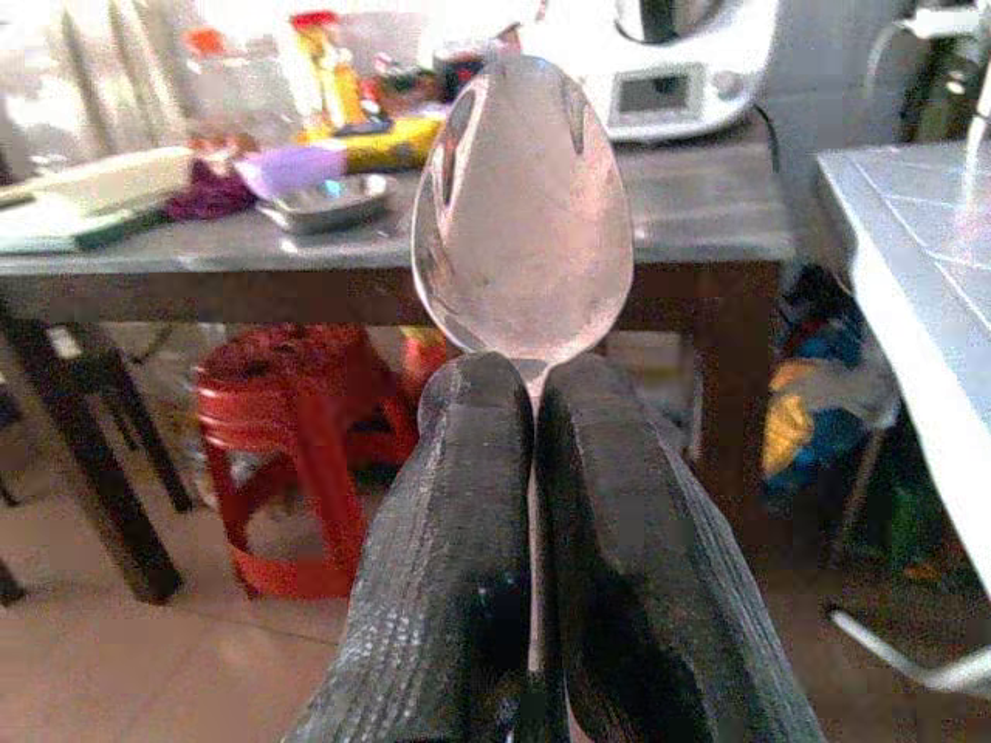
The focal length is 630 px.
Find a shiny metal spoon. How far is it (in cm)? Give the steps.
Position in the image: (525, 203)
Edge pixels: (436, 323), (605, 131)
Span in pixels = √((605 - 436)² + (323 - 131)²) = 256 px
Physical span ≈ 4.9 cm
Distance from the camera = focal length × physical span / span in pixels = 630 × 4.9 / 256 = 12.1 cm
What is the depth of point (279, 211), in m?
0.67
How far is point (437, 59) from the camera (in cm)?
108.9
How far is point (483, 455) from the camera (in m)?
0.07
